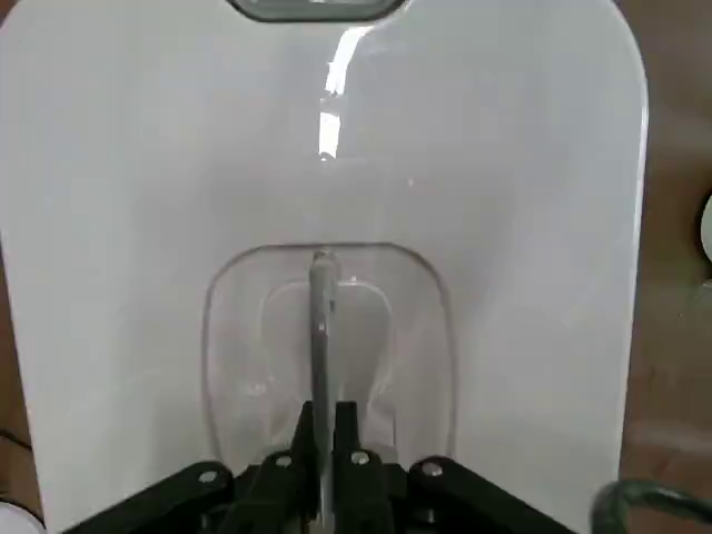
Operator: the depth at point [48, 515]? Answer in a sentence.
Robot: The camera depth at point [48, 515] is 16.0 centimetres.
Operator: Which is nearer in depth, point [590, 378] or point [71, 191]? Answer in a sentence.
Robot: The nearer to the camera, of point [590, 378] and point [71, 191], is point [71, 191].
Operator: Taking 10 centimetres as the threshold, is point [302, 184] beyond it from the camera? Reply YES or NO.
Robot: YES.
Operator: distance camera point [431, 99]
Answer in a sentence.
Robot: Along the camera's viewing axis, point [431, 99] is 14.7 centimetres out.
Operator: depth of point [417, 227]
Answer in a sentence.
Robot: As far as I can tell, point [417, 227] is 15.5 centimetres from the camera.
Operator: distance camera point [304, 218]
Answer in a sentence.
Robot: From the lens, point [304, 218] is about 15.3 centimetres away.
